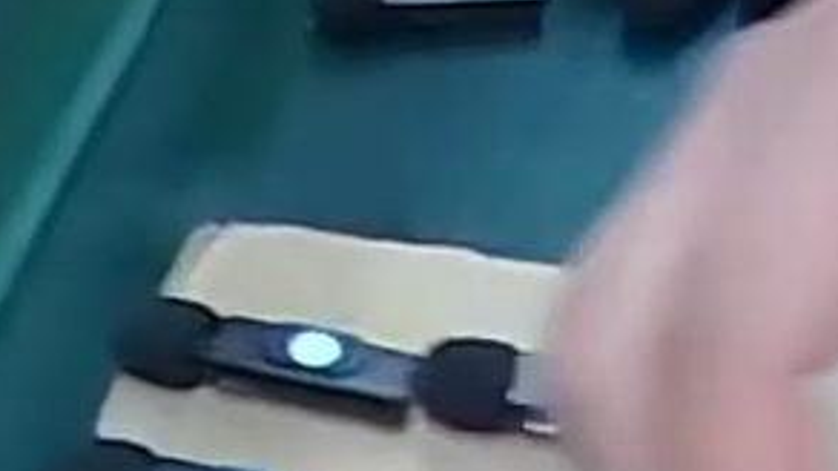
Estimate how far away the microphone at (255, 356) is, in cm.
39.2
